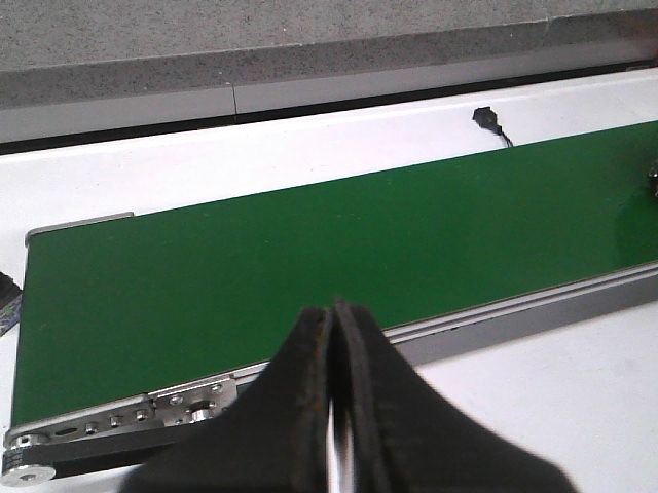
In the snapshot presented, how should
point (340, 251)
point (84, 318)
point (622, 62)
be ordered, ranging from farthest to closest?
1. point (622, 62)
2. point (340, 251)
3. point (84, 318)

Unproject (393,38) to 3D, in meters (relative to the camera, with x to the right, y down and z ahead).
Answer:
(0.069, -0.205, 0.556)

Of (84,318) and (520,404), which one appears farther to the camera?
(520,404)

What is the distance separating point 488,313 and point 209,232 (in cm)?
22.0

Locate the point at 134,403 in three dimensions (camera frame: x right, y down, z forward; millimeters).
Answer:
(-117, 106, 307)

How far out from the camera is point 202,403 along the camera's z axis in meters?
0.33

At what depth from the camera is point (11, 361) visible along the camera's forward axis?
0.40m

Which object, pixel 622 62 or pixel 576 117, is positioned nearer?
pixel 576 117

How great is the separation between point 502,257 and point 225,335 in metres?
0.22

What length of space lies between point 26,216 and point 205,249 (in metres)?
0.22

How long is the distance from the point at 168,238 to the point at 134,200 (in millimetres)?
142

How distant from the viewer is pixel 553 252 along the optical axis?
1.322 ft

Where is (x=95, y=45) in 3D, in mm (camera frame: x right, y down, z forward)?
(-234, -180, 511)

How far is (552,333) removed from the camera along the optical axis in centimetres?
43.8

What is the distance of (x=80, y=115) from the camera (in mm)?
537

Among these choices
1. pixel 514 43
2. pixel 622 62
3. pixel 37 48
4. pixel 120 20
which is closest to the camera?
pixel 37 48

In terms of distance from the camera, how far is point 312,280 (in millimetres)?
372

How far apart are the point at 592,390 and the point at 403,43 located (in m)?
0.39

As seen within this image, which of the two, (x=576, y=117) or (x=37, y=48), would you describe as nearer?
(x=37, y=48)

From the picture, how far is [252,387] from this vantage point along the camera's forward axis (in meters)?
0.08

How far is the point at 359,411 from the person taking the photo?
0.08m

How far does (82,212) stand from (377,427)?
495 mm

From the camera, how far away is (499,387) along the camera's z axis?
0.41m
